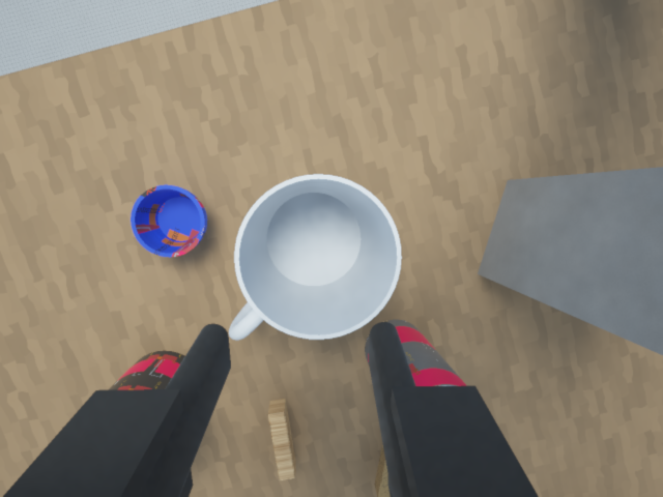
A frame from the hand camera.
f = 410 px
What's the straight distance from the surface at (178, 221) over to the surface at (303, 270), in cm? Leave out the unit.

11

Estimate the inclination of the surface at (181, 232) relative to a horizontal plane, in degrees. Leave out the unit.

0

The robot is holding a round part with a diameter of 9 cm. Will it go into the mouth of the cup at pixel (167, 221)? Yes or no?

No

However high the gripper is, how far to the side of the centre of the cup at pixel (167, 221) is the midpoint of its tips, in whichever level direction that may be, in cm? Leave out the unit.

10

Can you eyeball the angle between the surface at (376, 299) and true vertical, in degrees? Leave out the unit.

1

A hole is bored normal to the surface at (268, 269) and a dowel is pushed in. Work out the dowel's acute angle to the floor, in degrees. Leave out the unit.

6

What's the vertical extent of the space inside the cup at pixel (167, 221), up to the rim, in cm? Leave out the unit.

3

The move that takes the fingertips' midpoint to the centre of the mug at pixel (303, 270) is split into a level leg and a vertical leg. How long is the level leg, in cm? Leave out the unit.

2

